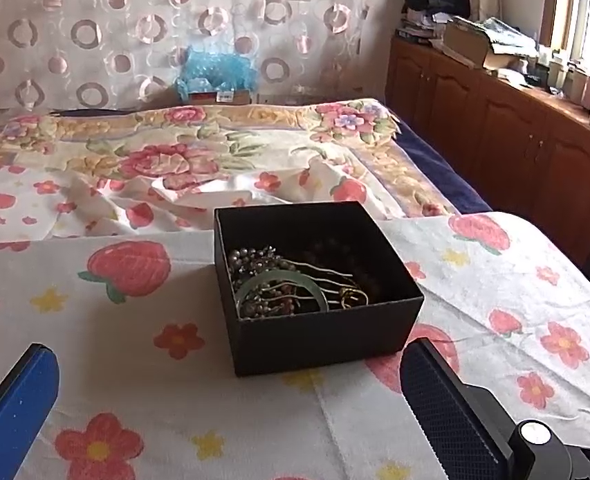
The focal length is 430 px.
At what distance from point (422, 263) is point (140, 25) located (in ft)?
6.190

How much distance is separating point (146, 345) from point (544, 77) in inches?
76.60

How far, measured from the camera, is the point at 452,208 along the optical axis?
1064 millimetres

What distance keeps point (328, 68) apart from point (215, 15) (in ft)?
2.087

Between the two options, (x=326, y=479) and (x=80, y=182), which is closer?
(x=326, y=479)

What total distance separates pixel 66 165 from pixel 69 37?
3.455ft

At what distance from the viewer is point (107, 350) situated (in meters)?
0.276

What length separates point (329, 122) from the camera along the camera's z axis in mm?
1428

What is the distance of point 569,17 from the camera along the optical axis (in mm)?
1527

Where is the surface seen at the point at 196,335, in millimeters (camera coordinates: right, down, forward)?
(-71, 71, 301)

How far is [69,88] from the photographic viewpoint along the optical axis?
1779 mm

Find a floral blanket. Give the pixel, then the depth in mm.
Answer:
(183,163), 1118 mm

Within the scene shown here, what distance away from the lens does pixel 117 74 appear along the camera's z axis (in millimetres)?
1831

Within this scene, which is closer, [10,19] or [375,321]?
[375,321]

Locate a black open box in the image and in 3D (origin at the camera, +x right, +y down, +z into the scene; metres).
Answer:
[328,336], at (0.023, 0.063, 0.272)

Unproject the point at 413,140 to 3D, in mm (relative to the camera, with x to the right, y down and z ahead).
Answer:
(409, -330, 1378)

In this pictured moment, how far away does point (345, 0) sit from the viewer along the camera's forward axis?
1926 mm

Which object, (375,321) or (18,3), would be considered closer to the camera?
(375,321)

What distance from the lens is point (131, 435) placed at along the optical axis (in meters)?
0.226
